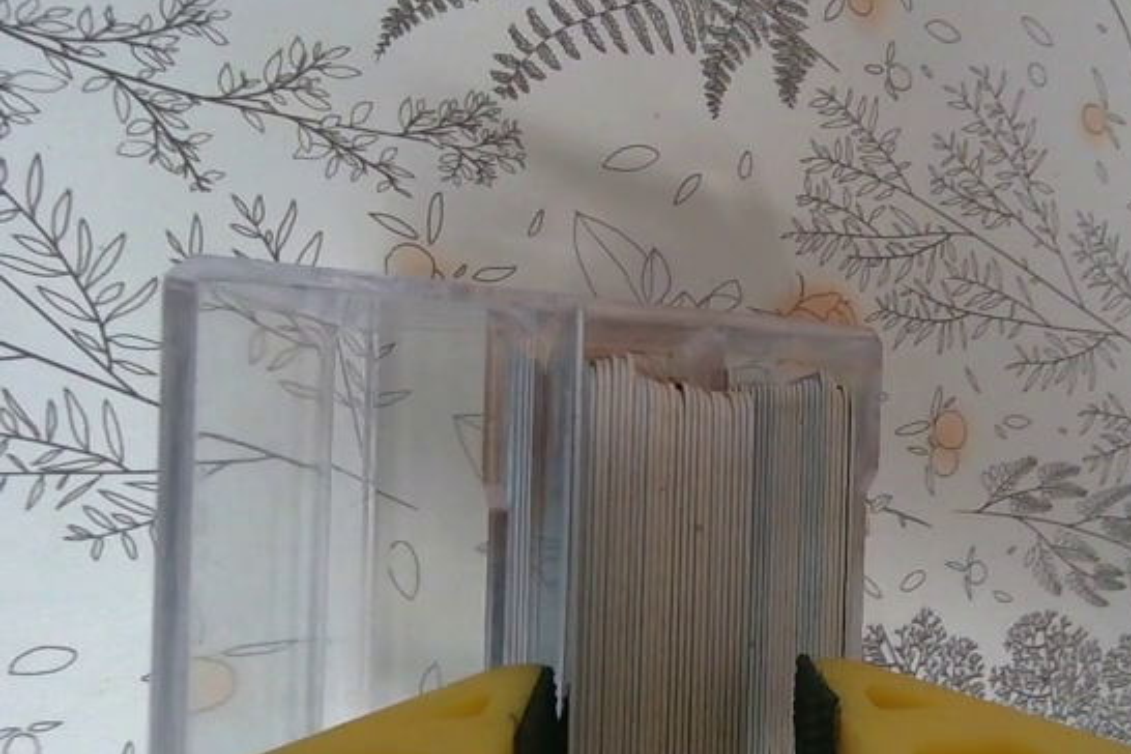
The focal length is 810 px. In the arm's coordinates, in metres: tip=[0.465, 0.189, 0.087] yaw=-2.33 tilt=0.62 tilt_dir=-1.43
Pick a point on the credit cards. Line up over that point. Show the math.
Credit cards: pixel (707, 558)
Spot straight below the gripper: (653, 680)
Gap right in the picture ~ 0.007 m
Gap up in the picture ~ 0.014 m
Picture right, in the arm's axes = (cos(yaw), sin(yaw)) = (cos(-2.33), sin(-2.33)) = (-0.688, -0.725)
Picture up, in the arm's axes = (-sin(yaw), cos(yaw)) = (0.725, -0.688)
Move = gap right * picture right + gap up * picture up = 0.007 * (-0.688, -0.725) + 0.014 * (0.725, -0.688) = (0.005, -0.015) m
Target = tip + move = (0.465, 0.189) + (0.005, -0.015) = (0.470, 0.174) m
Length of the move = sqrt(0.005**2 + (-0.015)**2) = 0.016 m
Lined up before the move (within 0.02 m)? 0.016 < 0.02, so yes
